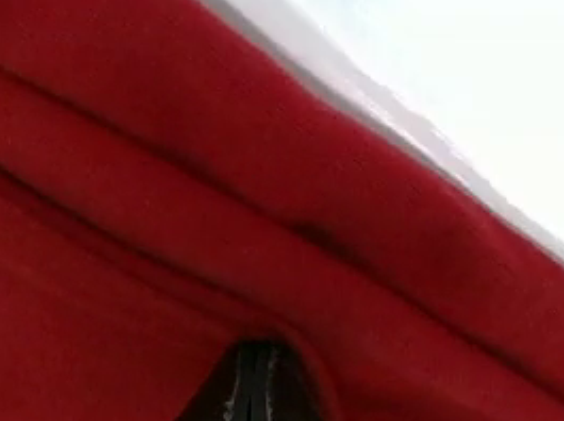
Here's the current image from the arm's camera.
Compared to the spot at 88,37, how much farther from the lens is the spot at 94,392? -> Approx. 0.021 m.
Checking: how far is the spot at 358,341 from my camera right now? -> Approx. 0.136 m.
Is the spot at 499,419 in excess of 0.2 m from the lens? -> No.
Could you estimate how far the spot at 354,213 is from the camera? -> Approx. 0.131 m.
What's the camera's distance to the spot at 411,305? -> Approx. 0.140 m.
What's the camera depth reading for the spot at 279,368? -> Approx. 0.130 m.
